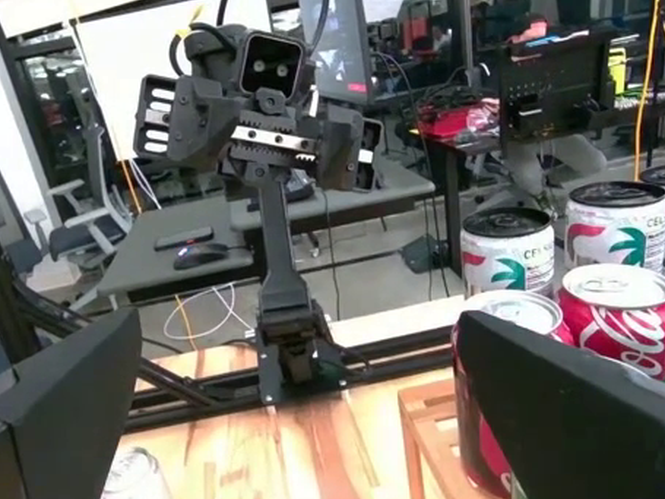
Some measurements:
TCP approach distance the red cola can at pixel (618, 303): 0.140 metres
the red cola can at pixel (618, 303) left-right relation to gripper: right
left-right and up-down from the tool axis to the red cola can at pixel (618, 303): 0.188 metres right; 0.068 metres down
